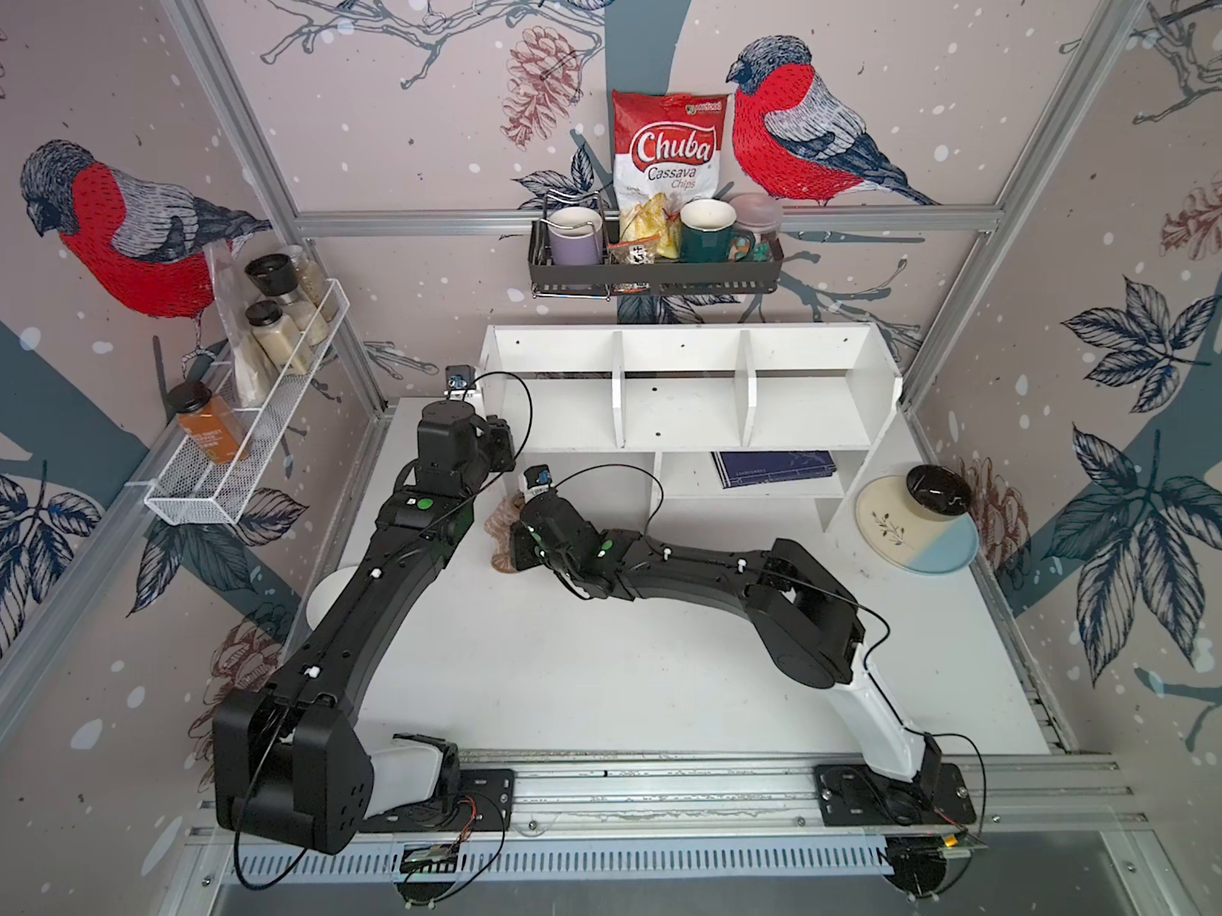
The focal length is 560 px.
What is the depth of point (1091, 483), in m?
0.806
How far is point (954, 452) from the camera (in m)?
1.127
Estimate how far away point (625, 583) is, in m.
0.665
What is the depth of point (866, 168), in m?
0.923
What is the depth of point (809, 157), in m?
0.909
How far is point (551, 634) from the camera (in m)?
0.898
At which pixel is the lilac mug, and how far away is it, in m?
(575, 232), 0.816 m
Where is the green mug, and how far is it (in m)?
(708, 232), 0.809 m
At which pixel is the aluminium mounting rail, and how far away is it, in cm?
(742, 796), 76.1 cm
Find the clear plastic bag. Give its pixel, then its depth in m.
(250, 385), 0.714 m
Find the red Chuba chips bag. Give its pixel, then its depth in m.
(673, 150), 0.801 m
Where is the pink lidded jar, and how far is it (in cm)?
(760, 216), 85.7 cm
